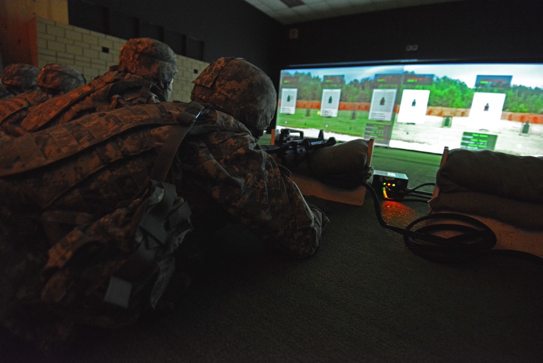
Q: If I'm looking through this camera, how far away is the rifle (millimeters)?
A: 1573 millimetres, roughly.
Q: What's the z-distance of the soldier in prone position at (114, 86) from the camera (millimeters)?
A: Roughly 1364 millimetres from the viewpoint.
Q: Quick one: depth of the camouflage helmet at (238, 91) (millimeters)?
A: That's 1006 millimetres.
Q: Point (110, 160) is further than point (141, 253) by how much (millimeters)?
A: Point (110, 160) sits 100 millimetres further back.
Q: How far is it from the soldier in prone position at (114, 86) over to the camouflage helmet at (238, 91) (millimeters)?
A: 681 millimetres
